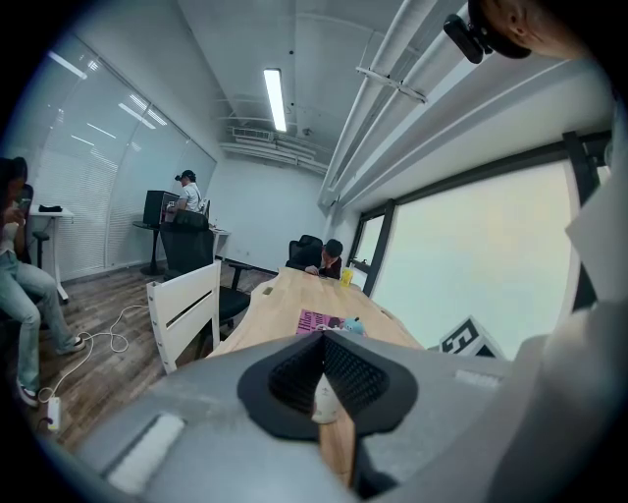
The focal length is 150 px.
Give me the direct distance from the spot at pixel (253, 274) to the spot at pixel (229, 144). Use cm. I get 313 cm.
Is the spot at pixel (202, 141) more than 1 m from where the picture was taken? Yes
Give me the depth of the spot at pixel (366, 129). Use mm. The depth is 1099 mm.
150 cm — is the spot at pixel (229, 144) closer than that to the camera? No
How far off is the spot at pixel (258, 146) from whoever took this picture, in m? The camera is 2.76 m from the spot at pixel (258, 146).
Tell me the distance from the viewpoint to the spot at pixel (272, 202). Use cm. Depth: 335 cm.
